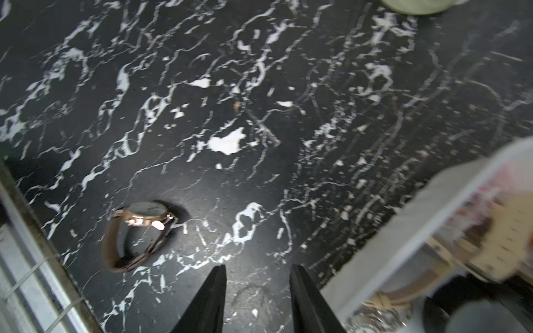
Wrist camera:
> How broad is the watch near 143,213?
Around 0.054 m
> Could you estimate how far the watch near 143,213 is from the camera?
Around 0.175 m
